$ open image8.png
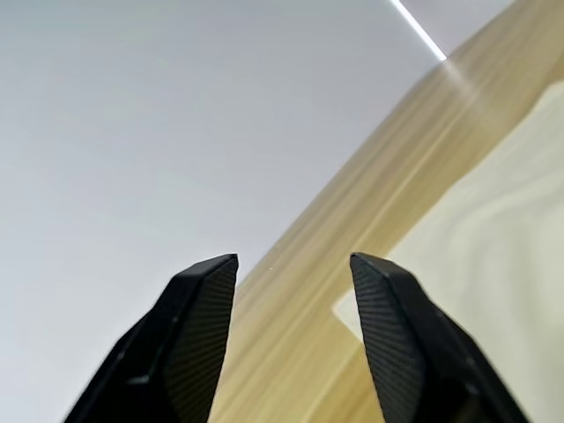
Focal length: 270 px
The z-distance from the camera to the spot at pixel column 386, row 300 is 6.9 cm.
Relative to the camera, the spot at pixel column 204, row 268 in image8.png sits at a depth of 8.0 cm.
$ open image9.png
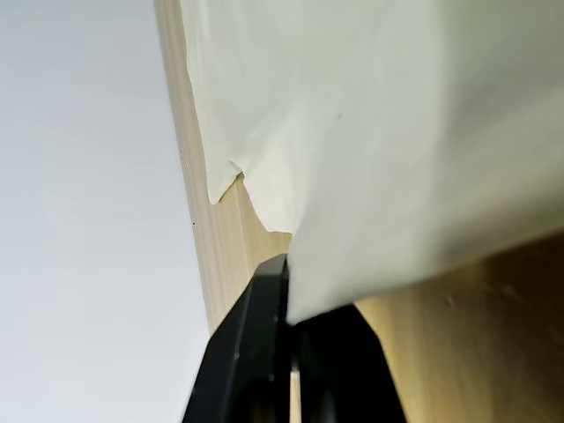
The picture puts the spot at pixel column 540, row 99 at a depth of 6.2 cm.
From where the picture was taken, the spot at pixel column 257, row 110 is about 17.0 cm away.
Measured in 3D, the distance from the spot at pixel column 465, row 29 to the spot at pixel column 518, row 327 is 8.0 cm.
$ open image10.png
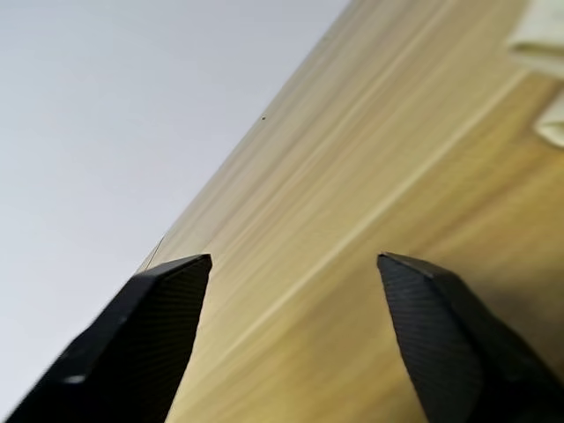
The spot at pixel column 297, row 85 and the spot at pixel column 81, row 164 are 40.9 cm apart.
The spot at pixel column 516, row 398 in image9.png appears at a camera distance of 8.1 cm.
